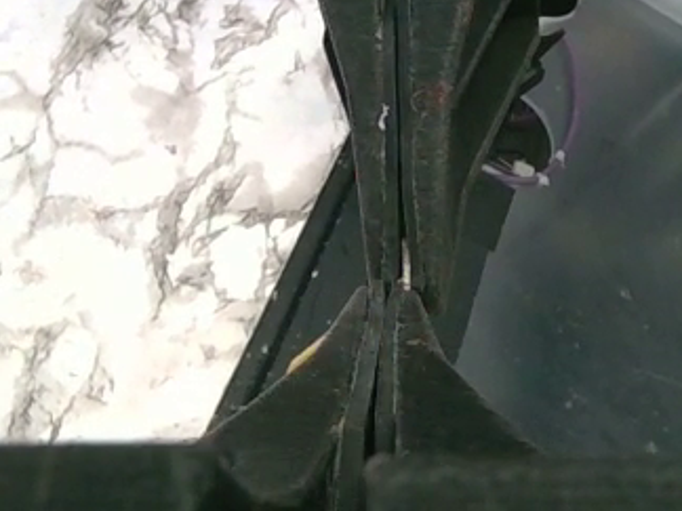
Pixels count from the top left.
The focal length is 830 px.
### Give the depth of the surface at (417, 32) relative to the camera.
approximately 5.5 inches

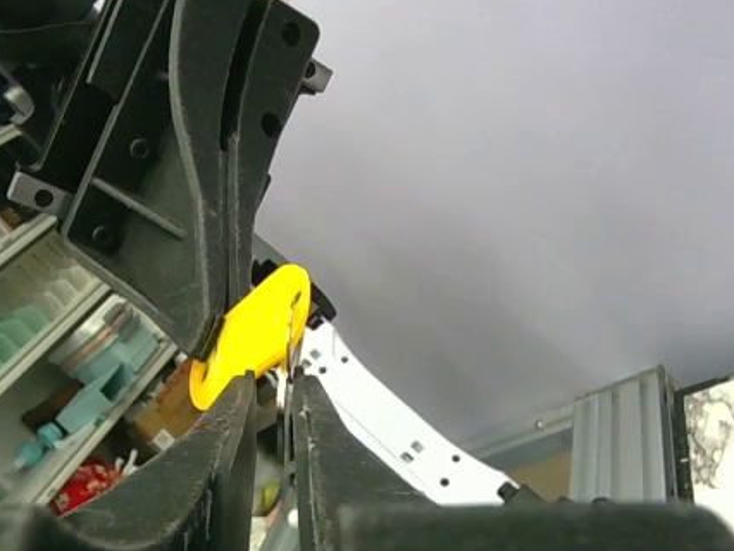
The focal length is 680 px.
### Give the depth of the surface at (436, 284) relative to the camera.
approximately 28.2 inches

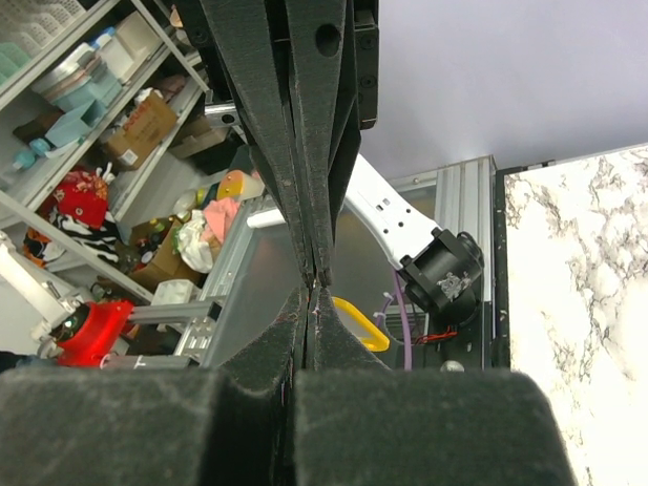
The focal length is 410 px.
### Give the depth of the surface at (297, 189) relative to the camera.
approximately 5.5 inches

